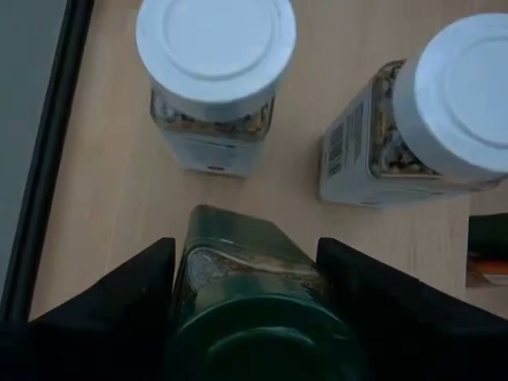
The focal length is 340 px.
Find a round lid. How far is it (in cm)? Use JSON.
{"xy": [216, 43], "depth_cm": 8.8}
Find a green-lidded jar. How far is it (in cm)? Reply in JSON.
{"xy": [260, 331], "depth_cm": 6.7}
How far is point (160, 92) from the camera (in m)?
0.098
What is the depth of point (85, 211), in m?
0.341
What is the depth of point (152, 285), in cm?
7.7
